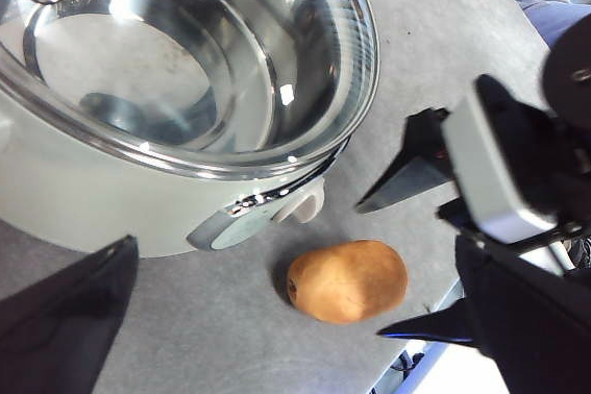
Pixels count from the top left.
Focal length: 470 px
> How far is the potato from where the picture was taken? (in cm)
33.0
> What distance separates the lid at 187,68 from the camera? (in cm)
37.2
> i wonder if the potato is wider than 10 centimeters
nope
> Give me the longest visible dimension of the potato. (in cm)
9.2
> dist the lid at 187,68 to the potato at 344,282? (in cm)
20.2
